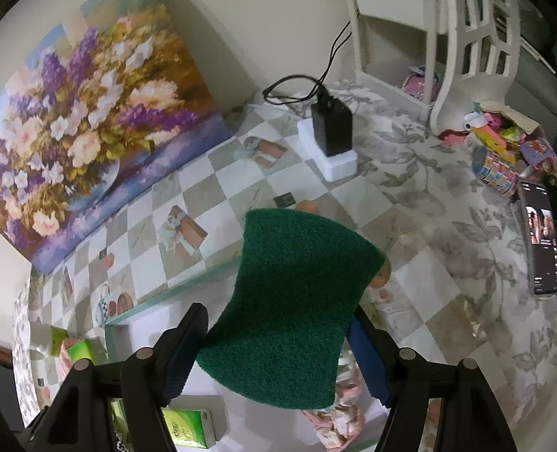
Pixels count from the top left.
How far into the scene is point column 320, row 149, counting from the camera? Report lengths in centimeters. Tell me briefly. Its depth is about 30.4 cm.
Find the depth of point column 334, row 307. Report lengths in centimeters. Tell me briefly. That's 10.1 cm.
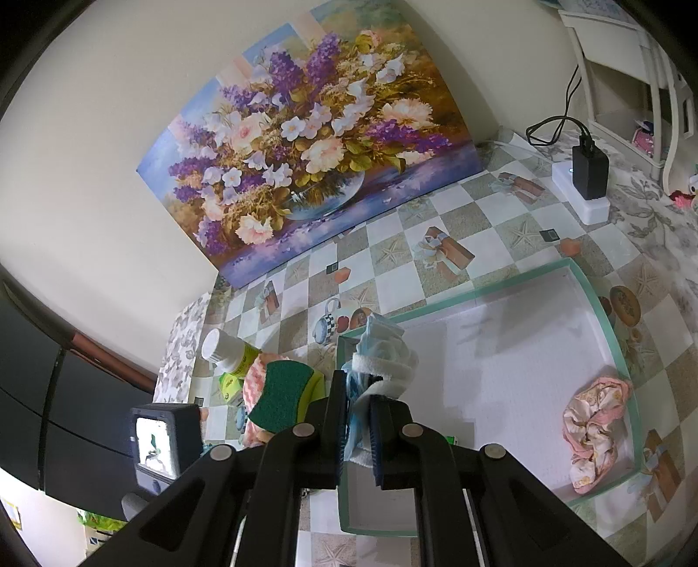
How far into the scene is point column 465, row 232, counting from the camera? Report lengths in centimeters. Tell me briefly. Its depth is about 34.3 cm.
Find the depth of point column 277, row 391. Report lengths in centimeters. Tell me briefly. That's 32.3 cm.
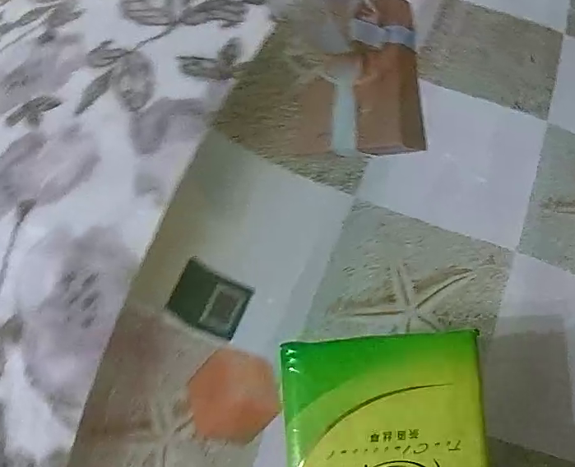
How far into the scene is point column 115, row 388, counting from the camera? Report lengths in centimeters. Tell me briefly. Its depth is about 15.0 cm.
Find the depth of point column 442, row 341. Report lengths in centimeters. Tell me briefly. That's 10.7 cm.
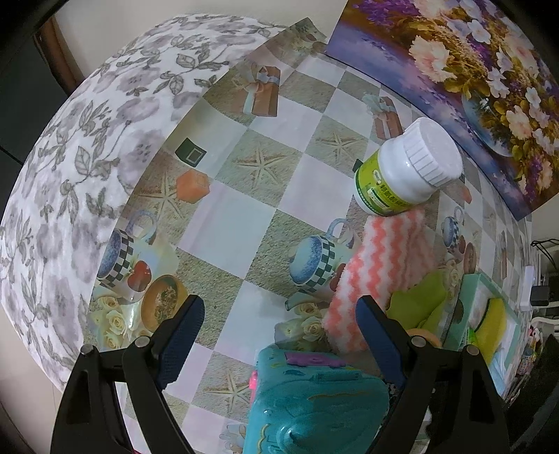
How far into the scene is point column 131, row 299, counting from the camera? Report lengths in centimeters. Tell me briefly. Its depth is about 14.6 cm.
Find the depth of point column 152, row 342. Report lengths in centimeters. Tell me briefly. That's 6.8 cm.
